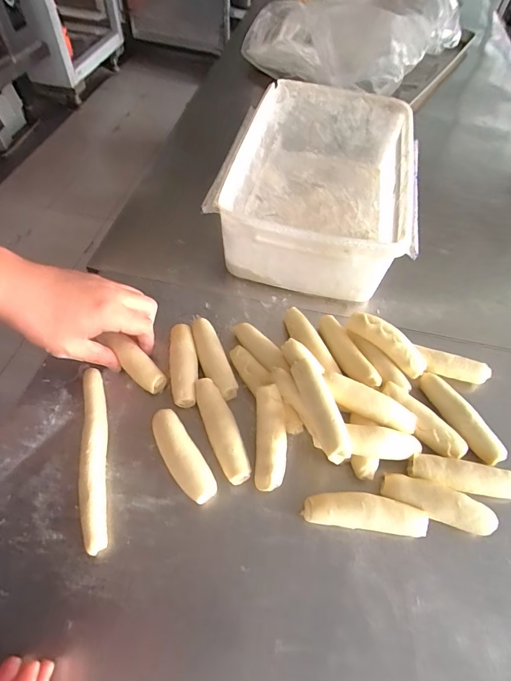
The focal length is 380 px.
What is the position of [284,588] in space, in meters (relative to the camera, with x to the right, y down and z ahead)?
(0.025, 0.212, 0.323)

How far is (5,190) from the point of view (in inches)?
68.71

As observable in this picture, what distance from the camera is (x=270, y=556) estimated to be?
0.34 meters

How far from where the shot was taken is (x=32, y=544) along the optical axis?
0.33 m

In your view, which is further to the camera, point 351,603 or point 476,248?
point 476,248

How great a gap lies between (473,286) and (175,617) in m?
0.55

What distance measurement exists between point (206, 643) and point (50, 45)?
106.39 inches

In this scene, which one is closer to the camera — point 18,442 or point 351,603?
point 351,603

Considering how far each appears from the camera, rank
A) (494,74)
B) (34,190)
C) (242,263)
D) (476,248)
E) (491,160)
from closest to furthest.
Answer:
1. (242,263)
2. (476,248)
3. (491,160)
4. (494,74)
5. (34,190)

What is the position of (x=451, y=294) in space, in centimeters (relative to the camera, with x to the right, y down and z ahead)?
(27.7, -6.5, 53.6)

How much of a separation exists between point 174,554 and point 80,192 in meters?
2.06

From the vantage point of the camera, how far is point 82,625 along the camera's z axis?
0.30m

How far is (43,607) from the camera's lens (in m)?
0.31

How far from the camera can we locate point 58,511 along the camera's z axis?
0.35m

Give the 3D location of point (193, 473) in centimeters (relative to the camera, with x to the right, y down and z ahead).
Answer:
(-5.7, 12.3, 34.8)

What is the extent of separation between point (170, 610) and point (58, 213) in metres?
1.83

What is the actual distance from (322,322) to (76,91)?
8.569ft

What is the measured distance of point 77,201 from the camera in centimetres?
184.5

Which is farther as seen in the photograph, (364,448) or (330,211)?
(330,211)

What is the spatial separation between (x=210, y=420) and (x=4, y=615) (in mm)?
224

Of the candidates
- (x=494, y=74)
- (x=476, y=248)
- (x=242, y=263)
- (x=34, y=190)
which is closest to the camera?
(x=242, y=263)

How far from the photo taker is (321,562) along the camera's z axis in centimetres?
33.5

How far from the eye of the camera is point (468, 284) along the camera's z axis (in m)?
0.55
